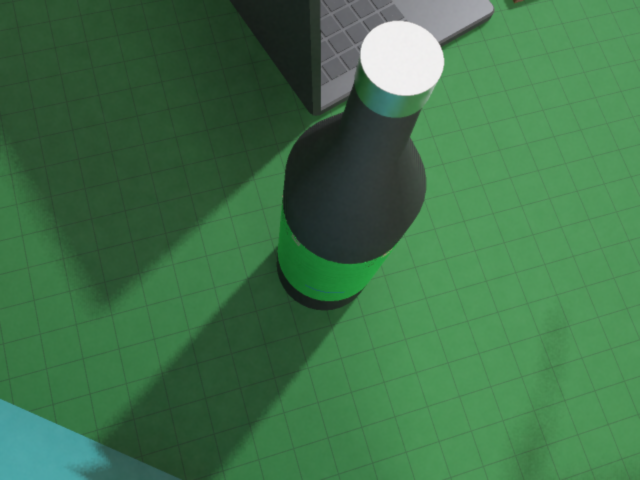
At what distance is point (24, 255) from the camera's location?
0.49 meters

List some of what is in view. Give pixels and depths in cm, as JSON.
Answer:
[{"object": "bottle", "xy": [358, 173], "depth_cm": 28.7}]

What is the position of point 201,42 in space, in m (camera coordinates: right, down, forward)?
(-0.105, -0.175, 0.562)

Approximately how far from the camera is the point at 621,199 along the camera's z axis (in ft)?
1.82

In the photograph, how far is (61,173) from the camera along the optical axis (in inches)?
20.33

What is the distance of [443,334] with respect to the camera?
1.663 feet

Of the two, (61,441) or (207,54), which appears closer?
(61,441)

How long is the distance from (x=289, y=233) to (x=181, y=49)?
0.27 metres

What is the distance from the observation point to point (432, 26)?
574 mm

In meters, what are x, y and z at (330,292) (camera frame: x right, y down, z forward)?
(0.007, 0.036, 0.436)

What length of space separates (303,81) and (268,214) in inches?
4.35

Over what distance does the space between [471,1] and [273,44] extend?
0.651ft

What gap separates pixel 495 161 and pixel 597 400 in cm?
21.3

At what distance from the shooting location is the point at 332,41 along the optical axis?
55.9 centimetres

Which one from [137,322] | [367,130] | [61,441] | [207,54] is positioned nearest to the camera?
[367,130]

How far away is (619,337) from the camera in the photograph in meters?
0.52

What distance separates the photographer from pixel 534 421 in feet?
1.62

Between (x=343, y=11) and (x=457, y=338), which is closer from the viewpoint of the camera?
(x=457, y=338)
